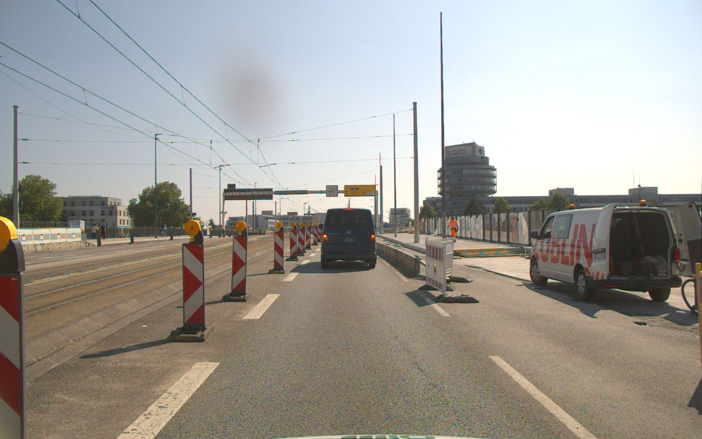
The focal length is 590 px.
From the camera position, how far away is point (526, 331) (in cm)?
844

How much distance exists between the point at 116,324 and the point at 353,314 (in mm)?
3689

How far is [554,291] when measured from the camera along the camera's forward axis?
1366cm

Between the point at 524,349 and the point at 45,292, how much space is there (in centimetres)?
932

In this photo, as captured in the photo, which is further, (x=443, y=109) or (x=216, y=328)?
(x=443, y=109)

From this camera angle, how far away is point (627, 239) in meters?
14.1

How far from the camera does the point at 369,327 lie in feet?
28.3

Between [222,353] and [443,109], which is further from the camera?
[443,109]

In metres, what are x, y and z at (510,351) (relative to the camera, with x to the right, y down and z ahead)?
(1.87, 1.57, 7.15)

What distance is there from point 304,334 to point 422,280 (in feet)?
27.2

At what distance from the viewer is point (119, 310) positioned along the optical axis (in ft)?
30.6

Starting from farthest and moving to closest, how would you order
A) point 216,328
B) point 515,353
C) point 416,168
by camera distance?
point 416,168, point 216,328, point 515,353

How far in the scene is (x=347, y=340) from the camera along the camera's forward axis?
7.66 m

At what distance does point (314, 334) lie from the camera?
8096 millimetres

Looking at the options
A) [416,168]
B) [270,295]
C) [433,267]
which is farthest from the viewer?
[416,168]

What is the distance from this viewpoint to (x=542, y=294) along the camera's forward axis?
42.6 feet

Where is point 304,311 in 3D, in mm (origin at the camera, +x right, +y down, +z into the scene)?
(-907, 1573, 10149)

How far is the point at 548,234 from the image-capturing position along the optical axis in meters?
16.1

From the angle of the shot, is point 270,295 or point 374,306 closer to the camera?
point 374,306

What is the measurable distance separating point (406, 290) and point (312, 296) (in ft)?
8.12

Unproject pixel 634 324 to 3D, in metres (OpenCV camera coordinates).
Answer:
(4.33, 1.61, 9.19)

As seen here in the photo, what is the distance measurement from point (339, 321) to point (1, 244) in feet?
103

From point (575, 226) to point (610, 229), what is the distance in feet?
3.30
